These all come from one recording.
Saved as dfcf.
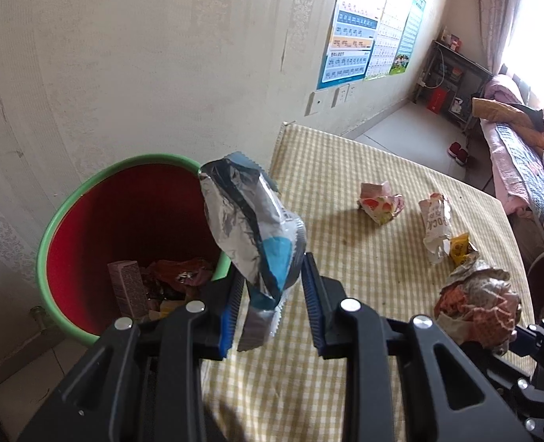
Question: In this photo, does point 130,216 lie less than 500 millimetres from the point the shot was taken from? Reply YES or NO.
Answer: YES.

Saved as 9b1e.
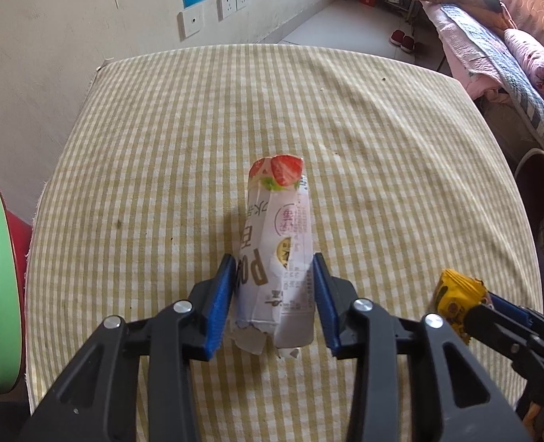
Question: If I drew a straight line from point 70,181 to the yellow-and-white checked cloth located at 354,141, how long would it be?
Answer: About 259 millimetres.

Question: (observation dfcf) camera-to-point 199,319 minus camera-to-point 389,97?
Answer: About -1283 millimetres.

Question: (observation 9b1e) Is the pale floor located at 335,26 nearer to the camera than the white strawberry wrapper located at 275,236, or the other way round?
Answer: The white strawberry wrapper.

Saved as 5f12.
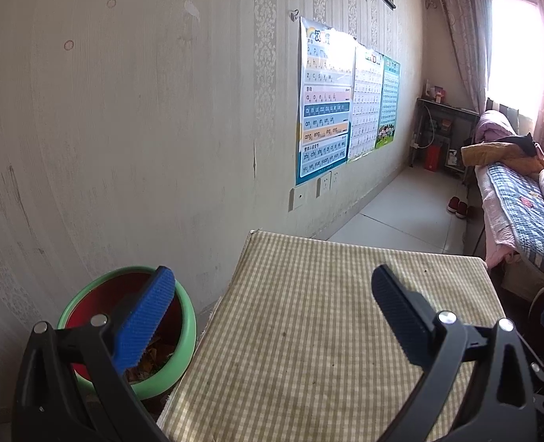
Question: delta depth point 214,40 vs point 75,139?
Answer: About 108 millimetres.

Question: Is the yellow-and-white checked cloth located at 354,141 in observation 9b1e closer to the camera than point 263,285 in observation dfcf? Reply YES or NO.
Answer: NO.

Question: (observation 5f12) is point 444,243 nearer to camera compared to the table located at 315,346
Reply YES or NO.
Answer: NO.

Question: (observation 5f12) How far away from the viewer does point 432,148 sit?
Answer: About 2029 millimetres.

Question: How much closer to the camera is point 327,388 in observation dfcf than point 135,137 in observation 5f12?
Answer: 222 millimetres.

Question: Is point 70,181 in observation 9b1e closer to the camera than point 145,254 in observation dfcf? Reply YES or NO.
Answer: YES.

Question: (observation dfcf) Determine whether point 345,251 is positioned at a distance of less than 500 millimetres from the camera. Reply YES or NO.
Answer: YES.

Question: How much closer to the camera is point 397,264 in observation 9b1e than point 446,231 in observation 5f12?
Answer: 1113 millimetres.

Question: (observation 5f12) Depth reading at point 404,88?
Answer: About 1468 millimetres.

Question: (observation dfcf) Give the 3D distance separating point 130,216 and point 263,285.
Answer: About 326 millimetres.

